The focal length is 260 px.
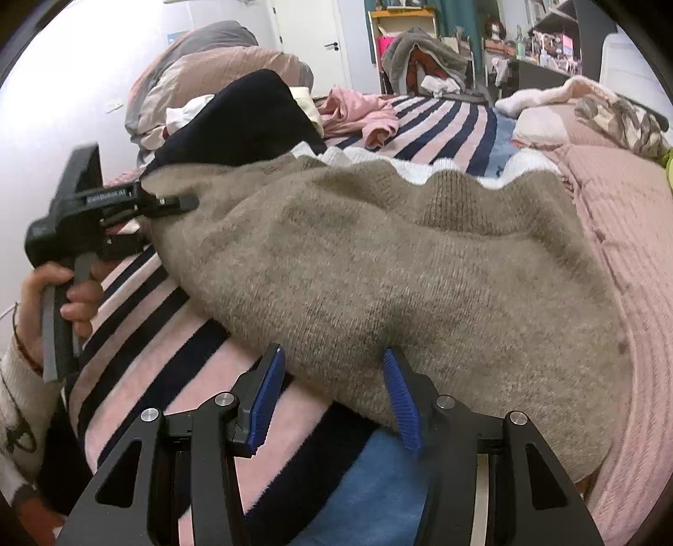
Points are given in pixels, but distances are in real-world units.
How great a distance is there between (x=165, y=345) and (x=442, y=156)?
0.487m

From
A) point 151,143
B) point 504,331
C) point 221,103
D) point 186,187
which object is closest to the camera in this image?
point 504,331

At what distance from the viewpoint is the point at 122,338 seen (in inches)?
8.04

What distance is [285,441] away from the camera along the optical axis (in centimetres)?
13.5

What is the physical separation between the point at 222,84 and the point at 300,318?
67.8 cm

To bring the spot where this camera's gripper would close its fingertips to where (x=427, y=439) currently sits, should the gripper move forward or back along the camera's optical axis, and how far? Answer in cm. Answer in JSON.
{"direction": "back", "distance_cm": 6.8}

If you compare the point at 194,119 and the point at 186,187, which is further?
the point at 194,119

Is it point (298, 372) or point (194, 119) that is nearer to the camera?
point (298, 372)

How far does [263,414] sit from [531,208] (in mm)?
245

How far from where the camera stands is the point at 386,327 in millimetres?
130

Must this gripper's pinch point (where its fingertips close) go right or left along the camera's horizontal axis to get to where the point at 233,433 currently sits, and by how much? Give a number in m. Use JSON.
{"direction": "left", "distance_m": 0.030}

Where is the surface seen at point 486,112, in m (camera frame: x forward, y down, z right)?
(0.650, -0.627, 0.565)

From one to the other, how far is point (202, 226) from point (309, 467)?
20.0 centimetres

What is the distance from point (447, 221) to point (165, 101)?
74.5 cm

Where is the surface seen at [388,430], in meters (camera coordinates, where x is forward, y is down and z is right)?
(0.133, 0.086, 0.034)

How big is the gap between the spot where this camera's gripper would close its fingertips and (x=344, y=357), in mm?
6

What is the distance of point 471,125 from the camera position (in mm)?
529

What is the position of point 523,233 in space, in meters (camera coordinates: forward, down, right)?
(0.176, -0.045, 0.167)

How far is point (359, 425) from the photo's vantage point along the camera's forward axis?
13.8cm

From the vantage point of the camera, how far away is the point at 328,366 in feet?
0.438

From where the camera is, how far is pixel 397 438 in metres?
0.129

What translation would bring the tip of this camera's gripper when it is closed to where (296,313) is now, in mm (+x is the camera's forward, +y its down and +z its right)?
(15, -20, -20)

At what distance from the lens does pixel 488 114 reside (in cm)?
62.2

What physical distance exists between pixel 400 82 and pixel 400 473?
2.044 metres

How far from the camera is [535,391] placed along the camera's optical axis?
0.319 feet

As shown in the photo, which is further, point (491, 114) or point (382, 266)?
point (491, 114)

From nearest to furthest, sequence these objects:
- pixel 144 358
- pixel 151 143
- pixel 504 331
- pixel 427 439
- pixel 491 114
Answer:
pixel 427 439, pixel 504 331, pixel 144 358, pixel 151 143, pixel 491 114
